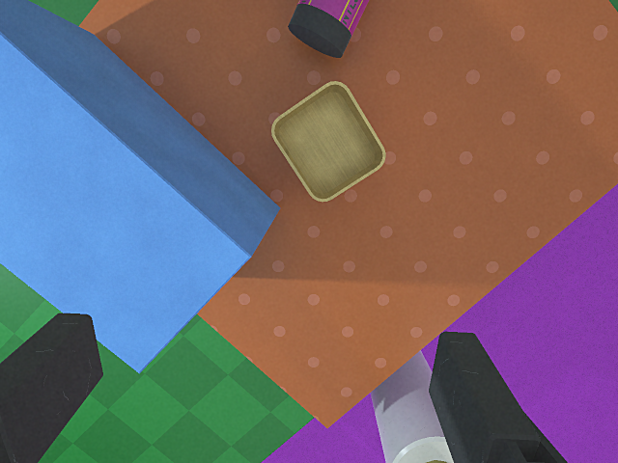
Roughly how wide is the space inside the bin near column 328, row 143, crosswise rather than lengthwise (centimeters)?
6.3 centimeters.
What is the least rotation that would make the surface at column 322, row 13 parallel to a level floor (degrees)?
4 degrees.
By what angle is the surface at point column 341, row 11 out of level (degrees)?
26 degrees.
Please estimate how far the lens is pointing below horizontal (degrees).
78 degrees.
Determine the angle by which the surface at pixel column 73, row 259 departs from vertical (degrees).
90 degrees.
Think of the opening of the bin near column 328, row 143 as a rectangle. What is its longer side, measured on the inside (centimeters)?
7.0 centimeters.
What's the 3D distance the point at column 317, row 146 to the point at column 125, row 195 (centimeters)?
18.1 centimeters.
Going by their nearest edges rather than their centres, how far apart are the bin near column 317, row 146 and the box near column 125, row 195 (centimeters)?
3.1 centimeters.
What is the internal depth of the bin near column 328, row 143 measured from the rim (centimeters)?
3.6 centimeters.
